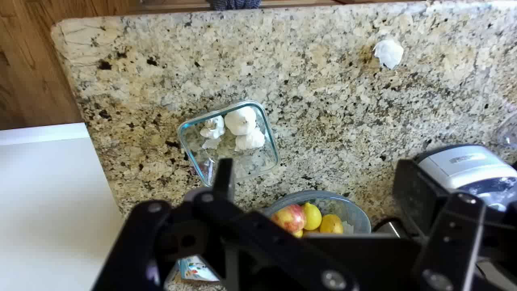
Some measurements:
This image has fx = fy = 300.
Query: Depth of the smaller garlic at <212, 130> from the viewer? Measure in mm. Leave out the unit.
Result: 552
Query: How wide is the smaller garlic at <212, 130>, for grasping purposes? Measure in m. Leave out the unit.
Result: 0.051
